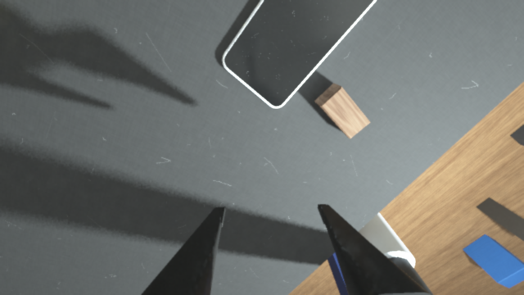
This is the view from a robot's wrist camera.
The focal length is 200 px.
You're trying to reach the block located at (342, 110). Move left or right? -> Right.
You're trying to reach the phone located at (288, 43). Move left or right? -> Right.
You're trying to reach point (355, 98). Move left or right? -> Right.
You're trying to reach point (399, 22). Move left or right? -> Right.
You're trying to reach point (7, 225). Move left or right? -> Left.
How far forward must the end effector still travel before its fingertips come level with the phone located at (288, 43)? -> 9.0 centimeters.
